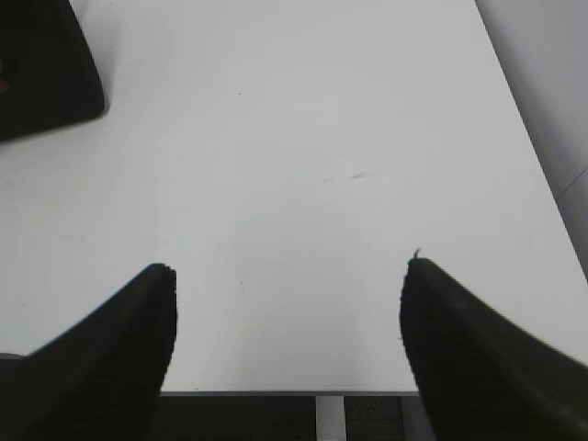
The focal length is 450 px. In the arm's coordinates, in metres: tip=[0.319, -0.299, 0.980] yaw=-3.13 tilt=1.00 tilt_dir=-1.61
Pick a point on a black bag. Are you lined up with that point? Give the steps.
Black bag: pixel (41, 73)
Where the gripper would land if lowered straight down: (267, 414)
Gap right in the image ~ -0.182 m
Gap up in the image ~ 0.241 m
Image right, in the arm's axes = (cos(yaw), sin(yaw)) = (cos(-3.13), sin(-3.13)) = (-1.000, -0.012)
Image up, in the arm's axes = (-sin(yaw), cos(yaw)) = (0.012, -1.000)
Move = gap right * image right + gap up * image up = -0.182 * (-1.000, -0.012) + 0.241 * (0.012, -1.000) = (0.185, -0.239) m
Goal = tip + move = (0.319, -0.299) + (0.185, -0.239) = (0.504, -0.538) m
Length of the move = sqrt(0.185**2 + (-0.239)**2) = 0.302 m
Lined up (within 0.02 m)? 0.302 >= 0.02, so no
